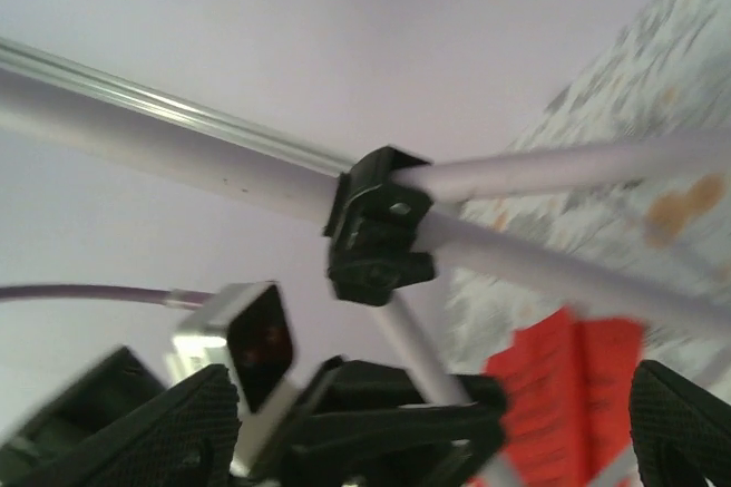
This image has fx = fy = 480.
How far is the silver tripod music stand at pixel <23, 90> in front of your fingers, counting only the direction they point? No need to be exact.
Looks like 7 cm.

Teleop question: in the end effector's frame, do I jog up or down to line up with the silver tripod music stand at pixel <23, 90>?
Go up.

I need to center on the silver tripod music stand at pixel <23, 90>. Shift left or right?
Left, judging by the image.

